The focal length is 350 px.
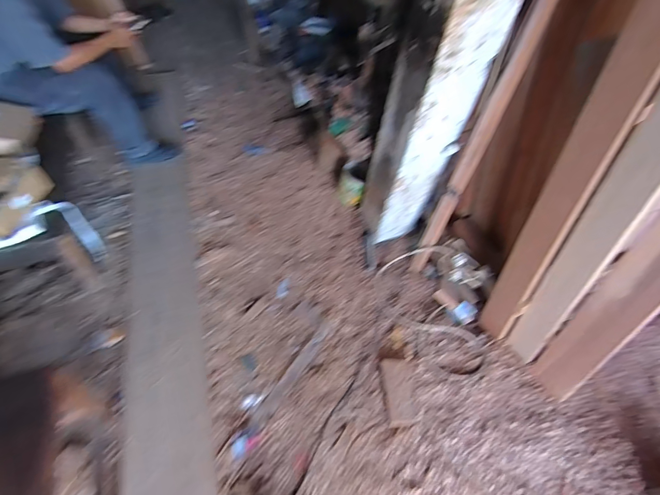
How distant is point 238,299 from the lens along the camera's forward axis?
1513 millimetres

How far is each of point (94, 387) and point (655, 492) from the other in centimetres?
187.4

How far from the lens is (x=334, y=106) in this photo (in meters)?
1.569

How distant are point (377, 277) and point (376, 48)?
0.973m

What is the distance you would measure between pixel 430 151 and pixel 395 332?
759 mm

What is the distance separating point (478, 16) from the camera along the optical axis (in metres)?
1.003

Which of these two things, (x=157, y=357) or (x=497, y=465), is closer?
(x=497, y=465)

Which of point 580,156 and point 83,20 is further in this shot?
point 83,20

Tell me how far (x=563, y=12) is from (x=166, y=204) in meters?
1.825

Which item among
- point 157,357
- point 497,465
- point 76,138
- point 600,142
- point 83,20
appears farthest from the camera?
point 76,138

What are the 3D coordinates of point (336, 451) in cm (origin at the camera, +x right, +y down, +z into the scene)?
(2.4, 71.3, 121.5)

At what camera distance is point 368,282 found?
1.613 metres

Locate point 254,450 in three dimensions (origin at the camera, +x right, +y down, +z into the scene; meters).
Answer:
(-0.262, 0.700, 1.197)

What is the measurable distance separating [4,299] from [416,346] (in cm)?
173.0

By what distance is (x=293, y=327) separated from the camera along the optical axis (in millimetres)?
1473

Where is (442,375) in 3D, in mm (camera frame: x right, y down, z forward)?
(444, 503, 1368)

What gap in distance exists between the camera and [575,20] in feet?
3.731

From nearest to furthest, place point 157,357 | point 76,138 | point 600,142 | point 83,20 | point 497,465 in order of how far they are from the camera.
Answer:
1. point 600,142
2. point 497,465
3. point 157,357
4. point 83,20
5. point 76,138

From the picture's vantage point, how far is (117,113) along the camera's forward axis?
1724 millimetres

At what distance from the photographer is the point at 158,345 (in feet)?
4.403

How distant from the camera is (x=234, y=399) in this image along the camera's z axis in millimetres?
1265

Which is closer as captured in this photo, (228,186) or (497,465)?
(497,465)

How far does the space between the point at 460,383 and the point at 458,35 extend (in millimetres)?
1205
